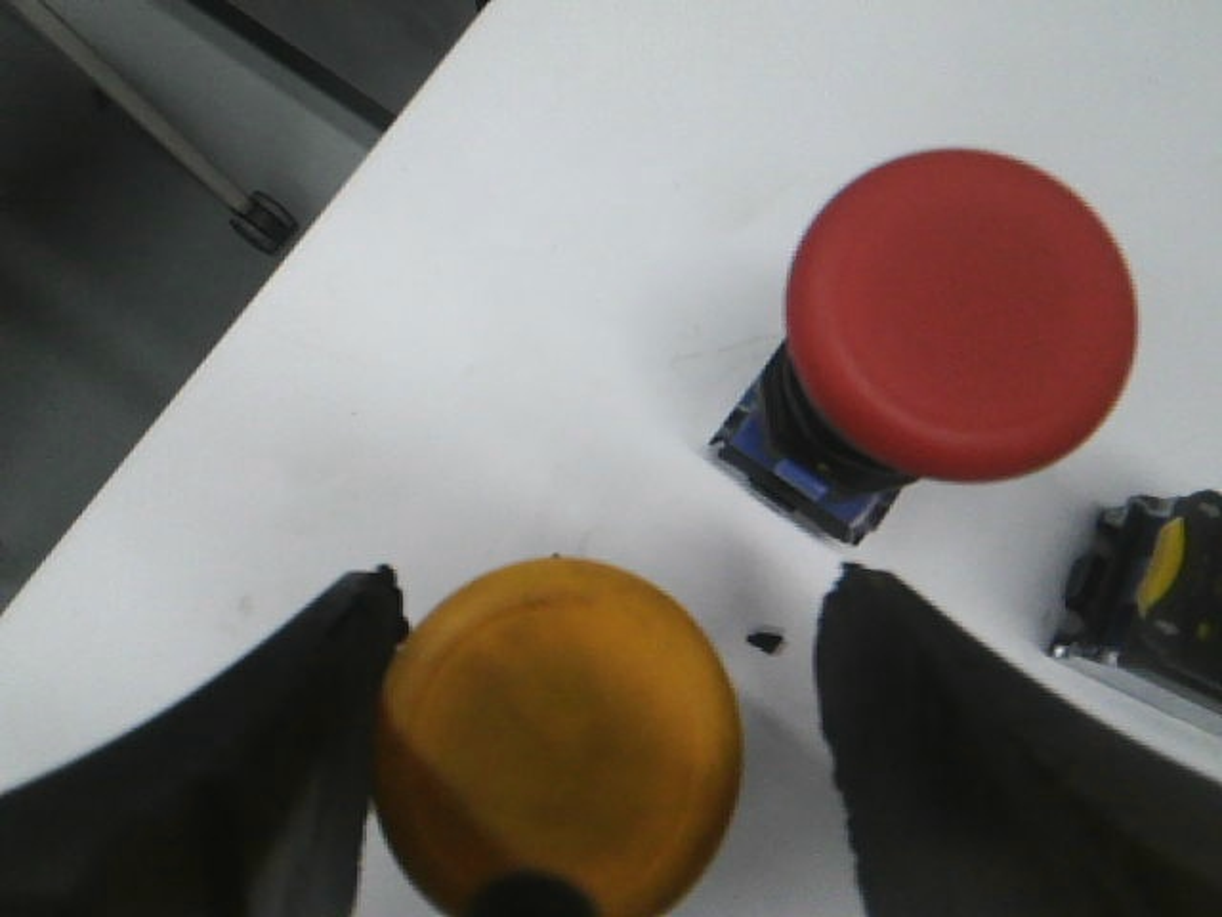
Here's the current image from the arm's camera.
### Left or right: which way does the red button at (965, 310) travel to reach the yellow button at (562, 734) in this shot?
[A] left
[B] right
[A] left

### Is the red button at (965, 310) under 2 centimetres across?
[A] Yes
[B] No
[B] No

